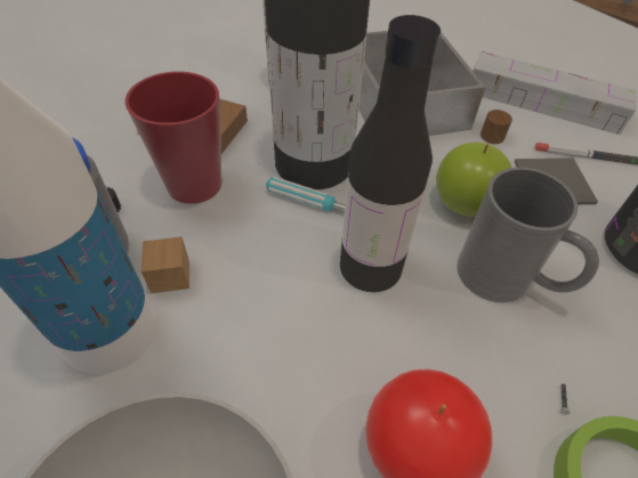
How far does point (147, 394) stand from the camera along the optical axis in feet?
1.22

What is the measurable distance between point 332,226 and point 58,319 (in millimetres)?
257

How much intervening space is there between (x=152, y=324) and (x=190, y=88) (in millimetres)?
227

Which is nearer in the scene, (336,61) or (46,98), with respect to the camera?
(336,61)

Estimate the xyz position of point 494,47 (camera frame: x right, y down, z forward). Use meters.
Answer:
(0.266, -0.289, 0.722)

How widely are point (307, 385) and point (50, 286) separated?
19.5cm

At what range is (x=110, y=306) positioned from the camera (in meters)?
0.33

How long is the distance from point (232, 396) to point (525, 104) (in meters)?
0.51

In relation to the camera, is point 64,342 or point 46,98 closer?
point 64,342

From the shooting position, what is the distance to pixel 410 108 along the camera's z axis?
30.1 cm

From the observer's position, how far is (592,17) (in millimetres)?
795

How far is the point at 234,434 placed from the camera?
0.32 metres

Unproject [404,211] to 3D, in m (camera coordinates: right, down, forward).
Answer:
(0.064, -0.020, 0.355)

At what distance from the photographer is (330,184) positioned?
1.694ft

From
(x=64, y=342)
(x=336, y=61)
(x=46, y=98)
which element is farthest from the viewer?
(x=46, y=98)

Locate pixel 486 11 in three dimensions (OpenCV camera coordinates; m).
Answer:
(0.278, -0.376, 0.794)

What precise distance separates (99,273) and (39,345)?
140 millimetres

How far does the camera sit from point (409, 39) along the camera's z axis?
0.879 feet

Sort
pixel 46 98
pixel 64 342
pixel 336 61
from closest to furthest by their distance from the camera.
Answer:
1. pixel 64 342
2. pixel 336 61
3. pixel 46 98

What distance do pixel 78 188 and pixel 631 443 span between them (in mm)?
417

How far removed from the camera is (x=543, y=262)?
1.298 ft

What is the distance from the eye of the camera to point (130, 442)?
1.059 feet
